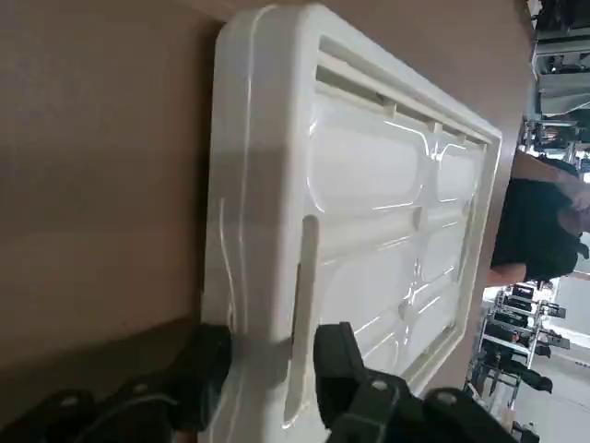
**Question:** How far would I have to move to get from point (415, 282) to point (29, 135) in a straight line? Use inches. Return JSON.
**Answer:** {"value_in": 12.0}

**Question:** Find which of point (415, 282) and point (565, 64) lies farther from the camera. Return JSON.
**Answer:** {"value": "point (565, 64)"}

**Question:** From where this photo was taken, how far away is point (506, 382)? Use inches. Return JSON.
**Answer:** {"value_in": 214.1}

